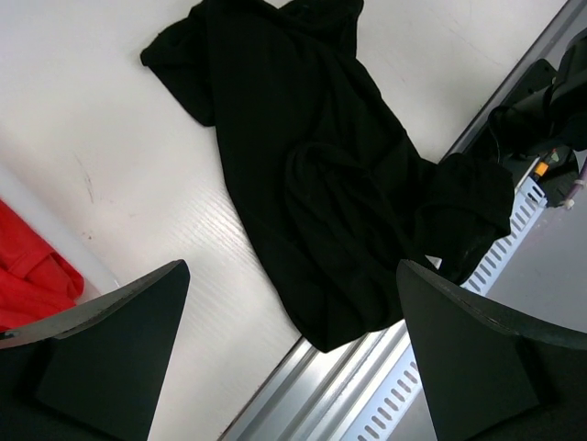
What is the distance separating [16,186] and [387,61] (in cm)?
35.7

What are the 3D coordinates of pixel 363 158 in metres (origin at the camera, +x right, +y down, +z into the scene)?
(0.064, -0.064, 0.339)

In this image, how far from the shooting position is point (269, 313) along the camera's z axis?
1.102ft

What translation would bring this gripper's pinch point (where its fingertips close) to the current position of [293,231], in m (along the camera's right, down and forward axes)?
(0.000, -0.013, 0.181)

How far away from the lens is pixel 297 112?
32.9 centimetres

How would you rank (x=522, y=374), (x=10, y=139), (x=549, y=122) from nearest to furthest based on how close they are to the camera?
(x=522, y=374)
(x=10, y=139)
(x=549, y=122)

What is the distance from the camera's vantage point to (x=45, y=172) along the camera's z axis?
1.003 feet

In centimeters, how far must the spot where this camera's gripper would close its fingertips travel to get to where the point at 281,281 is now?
18.4

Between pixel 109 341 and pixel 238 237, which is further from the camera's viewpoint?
pixel 238 237

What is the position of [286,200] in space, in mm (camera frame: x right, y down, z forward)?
(-8, -23, 323)

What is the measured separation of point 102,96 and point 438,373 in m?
0.35

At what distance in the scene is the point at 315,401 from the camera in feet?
1.10

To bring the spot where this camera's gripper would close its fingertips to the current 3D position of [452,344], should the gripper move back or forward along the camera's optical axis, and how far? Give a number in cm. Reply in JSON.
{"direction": "back", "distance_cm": 5.1}

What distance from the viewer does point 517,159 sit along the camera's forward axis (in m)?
0.40

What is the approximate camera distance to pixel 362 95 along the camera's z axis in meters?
0.34

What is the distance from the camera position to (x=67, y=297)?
0.821 ft

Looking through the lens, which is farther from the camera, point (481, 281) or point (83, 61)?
point (481, 281)

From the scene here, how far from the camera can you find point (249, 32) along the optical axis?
1.023ft

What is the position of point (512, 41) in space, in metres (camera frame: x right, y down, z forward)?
(0.263, -0.224, 0.432)

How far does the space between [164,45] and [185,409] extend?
324 mm

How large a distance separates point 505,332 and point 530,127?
0.36 metres

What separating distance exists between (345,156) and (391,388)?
9.00 inches

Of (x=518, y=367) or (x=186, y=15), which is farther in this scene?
(x=186, y=15)

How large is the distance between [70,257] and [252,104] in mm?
194

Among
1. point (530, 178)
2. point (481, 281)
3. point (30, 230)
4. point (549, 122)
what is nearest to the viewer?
point (30, 230)

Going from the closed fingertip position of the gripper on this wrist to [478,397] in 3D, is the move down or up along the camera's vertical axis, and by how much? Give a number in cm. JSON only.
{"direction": "down", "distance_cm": 2.4}

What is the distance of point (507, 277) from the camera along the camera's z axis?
1.291 feet
